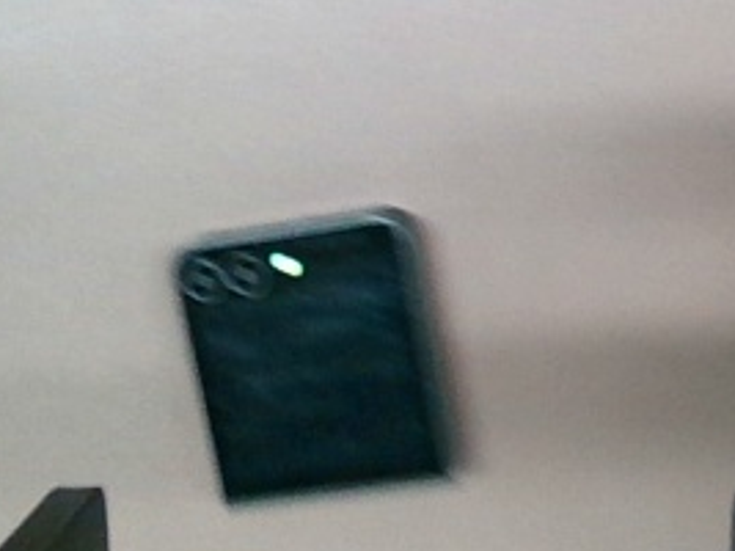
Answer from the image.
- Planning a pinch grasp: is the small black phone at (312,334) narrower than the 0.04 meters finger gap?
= No.
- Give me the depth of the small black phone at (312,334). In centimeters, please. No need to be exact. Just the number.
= 32
